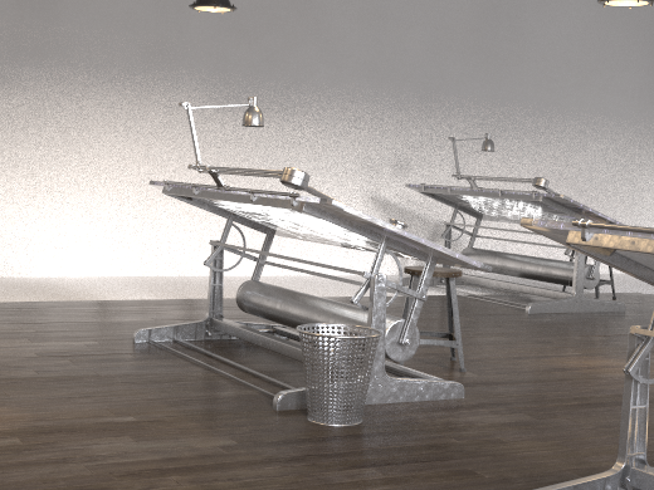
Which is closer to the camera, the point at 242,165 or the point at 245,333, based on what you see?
the point at 245,333

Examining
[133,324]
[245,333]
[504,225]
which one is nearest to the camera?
[245,333]

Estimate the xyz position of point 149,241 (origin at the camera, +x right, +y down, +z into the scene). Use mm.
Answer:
(-1567, -28, 9727)

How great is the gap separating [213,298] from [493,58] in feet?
19.5

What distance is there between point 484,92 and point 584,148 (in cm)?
146

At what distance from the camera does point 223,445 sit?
162 inches

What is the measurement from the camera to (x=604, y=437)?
4.60 metres

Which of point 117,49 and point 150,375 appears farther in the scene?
point 117,49

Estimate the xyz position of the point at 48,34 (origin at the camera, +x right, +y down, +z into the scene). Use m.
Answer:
(-2.32, -1.76, 9.12)

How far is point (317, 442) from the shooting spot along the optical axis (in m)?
4.22

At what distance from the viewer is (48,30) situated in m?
9.11

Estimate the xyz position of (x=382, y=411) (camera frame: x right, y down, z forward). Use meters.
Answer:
(0.24, 0.72, 4.84)

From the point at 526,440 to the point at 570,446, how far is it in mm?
169

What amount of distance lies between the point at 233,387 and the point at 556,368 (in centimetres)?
197

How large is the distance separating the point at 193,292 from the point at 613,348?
3332 millimetres

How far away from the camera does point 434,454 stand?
416 centimetres

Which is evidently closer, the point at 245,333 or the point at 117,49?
the point at 245,333

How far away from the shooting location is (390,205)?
10968mm

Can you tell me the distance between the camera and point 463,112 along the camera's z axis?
11.3 meters

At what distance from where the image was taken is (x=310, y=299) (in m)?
5.77

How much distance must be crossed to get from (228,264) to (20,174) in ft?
6.84

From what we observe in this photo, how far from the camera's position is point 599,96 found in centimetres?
1219

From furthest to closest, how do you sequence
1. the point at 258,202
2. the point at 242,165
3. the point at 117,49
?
the point at 242,165 → the point at 117,49 → the point at 258,202
